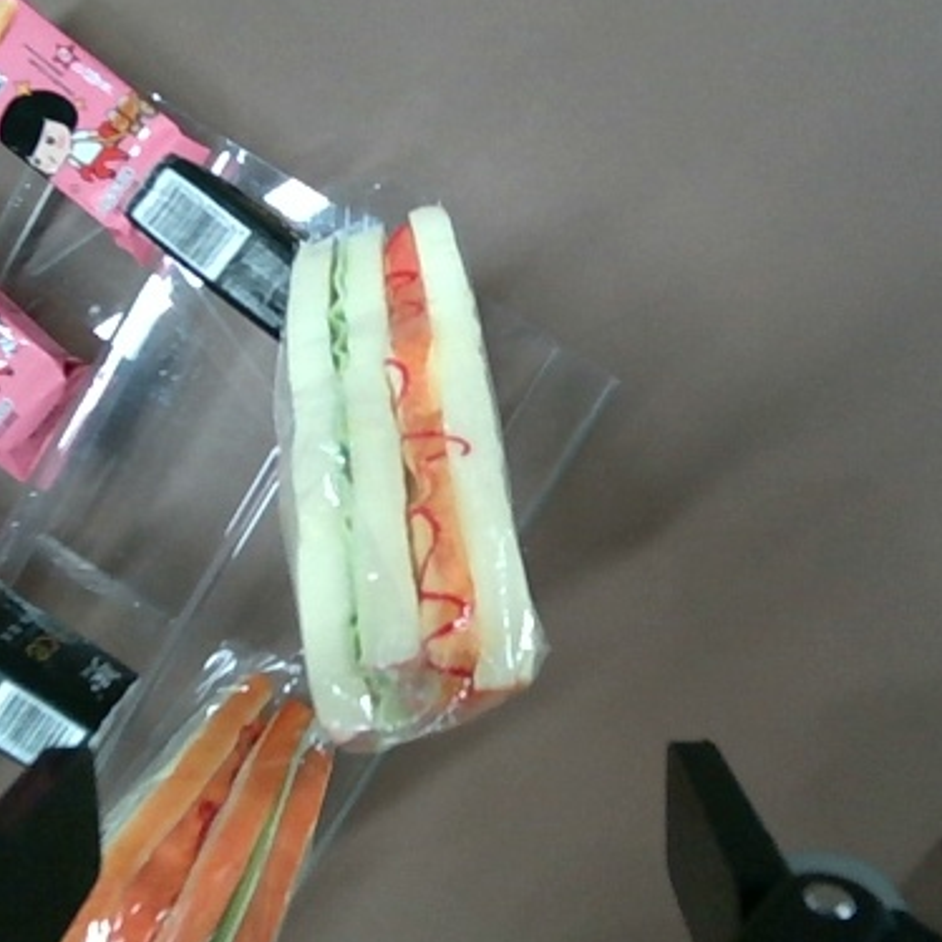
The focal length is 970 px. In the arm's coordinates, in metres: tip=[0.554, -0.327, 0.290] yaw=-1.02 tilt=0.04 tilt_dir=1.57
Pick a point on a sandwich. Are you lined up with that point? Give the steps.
Sandwich: pixel (406, 479)
Where the gripper would land: (414, 645)
Error right in the picture ≈ -0.004 m
Error up in the picture ≈ 0.030 m
Picture right, in the arm's axes = (cos(yaw), sin(yaw)) = (cos(-1.02), sin(-1.02)) = (0.523, -0.852)
Picture up, in the arm's axes = (-sin(yaw), cos(yaw)) = (0.852, 0.523)
Move = error right * picture right + error up * picture up = -0.004 * (0.523, -0.852) + 0.030 * (0.852, 0.523) = (0.023, 0.019) m
Goal = tip + move = (0.554, -0.327) + (0.023, 0.019) = (0.577, -0.308) m
Length of the move = sqrt(0.023^2 + 0.019^2) = 0.030 m
Lined up (within 0.02 m)? 0.030 >= 0.02, so no
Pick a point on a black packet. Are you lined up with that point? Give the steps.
Black packet: pixel (217, 245)
Where the gripper would land: (414, 645)
Error right in the picture ≈ -0.066 m
Error up in the picture ≈ 0.092 m
Picture right, in the arm's axes = (cos(yaw), sin(yaw)) = (cos(-1.02), sin(-1.02)) = (0.523, -0.852)
Picture up, in the arm's axes = (-sin(yaw), cos(yaw)) = (0.852, 0.523)
Move = error right * picture right + error up * picture up = -0.066 * (0.523, -0.852) + 0.092 * (0.852, 0.523) = (0.044, 0.104) m
Goal = tip + move = (0.554, -0.327) + (0.044, 0.104) = (0.598, -0.223) m
Length of the move = sqrt(0.044^2 + 0.104^2) = 0.113 m
Lined up (within 0.02 m)? 0.113 >= 0.02, so no
